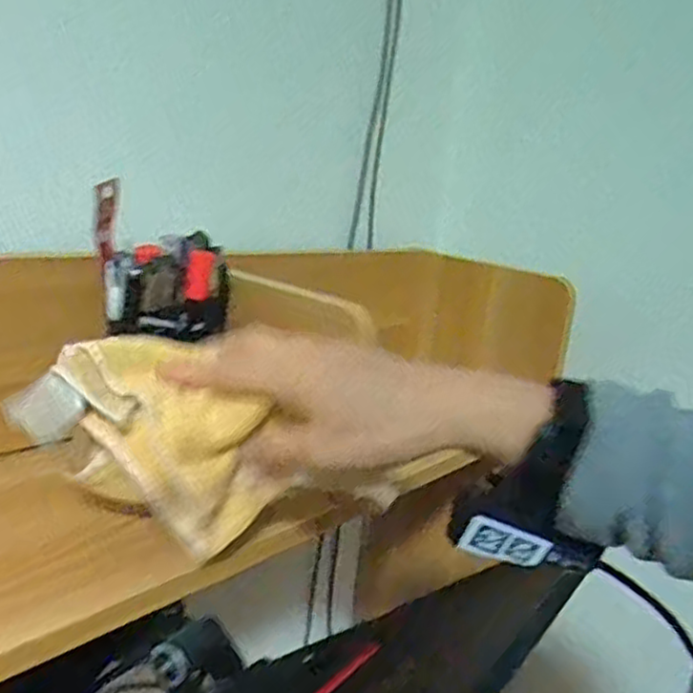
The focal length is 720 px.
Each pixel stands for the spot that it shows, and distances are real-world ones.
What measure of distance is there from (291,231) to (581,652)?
517 millimetres

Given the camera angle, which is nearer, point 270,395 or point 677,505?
point 677,505

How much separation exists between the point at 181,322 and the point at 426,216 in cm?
45.5

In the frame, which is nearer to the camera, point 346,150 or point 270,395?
point 270,395

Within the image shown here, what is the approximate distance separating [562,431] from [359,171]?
0.490 m

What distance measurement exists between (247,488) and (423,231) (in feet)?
1.840

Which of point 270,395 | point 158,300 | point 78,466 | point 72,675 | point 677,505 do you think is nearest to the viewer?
point 677,505

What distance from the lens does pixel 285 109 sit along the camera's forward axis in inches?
29.96

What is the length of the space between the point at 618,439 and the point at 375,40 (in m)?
0.523

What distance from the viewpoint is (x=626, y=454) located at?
0.288 metres

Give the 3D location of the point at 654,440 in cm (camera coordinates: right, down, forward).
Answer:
(12.1, 3.7, 28.6)

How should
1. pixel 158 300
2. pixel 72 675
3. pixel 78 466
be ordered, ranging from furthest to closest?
pixel 72 675
pixel 158 300
pixel 78 466

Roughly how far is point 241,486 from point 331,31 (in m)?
0.516

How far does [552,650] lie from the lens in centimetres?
72.7

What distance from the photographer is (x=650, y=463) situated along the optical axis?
285 mm

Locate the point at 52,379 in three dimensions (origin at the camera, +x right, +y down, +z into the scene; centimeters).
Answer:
(-14.2, 1.6, 35.1)

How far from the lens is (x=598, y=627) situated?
0.684m

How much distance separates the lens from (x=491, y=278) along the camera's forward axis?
721 millimetres

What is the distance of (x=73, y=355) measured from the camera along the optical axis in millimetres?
366

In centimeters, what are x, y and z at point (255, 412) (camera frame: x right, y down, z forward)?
(-4.4, 3.2, 35.2)

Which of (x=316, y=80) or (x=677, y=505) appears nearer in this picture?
(x=677, y=505)

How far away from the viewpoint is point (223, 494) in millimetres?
367

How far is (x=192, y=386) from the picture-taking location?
36.5 centimetres
